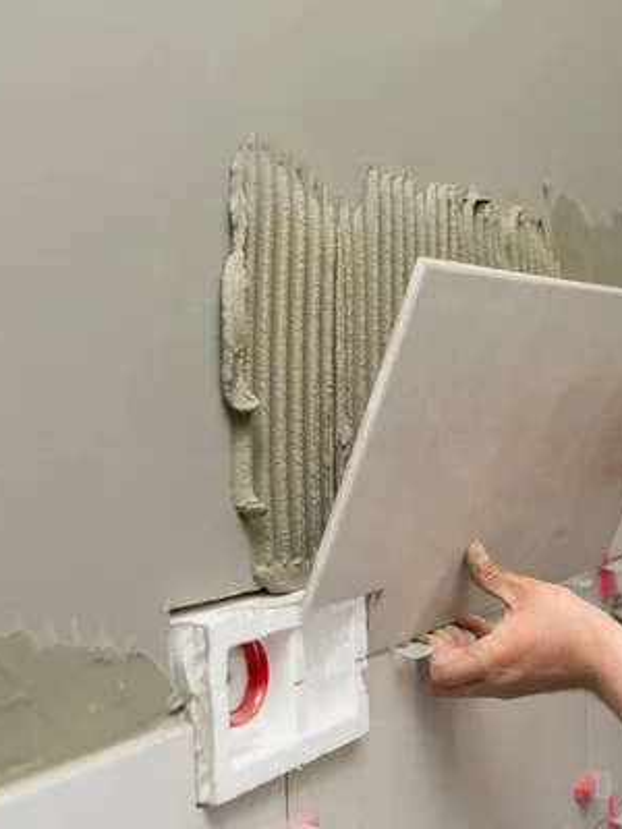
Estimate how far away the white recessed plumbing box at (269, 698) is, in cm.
76.2
